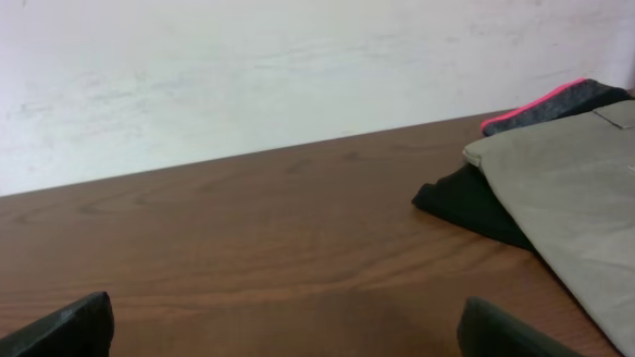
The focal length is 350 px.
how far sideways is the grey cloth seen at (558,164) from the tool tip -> 29.2 cm to the right.
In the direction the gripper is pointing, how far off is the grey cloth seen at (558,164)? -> Around 28.7 cm forward.
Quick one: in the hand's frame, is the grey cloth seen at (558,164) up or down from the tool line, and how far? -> You'd move 5.6 cm down.
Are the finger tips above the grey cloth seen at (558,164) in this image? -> No.
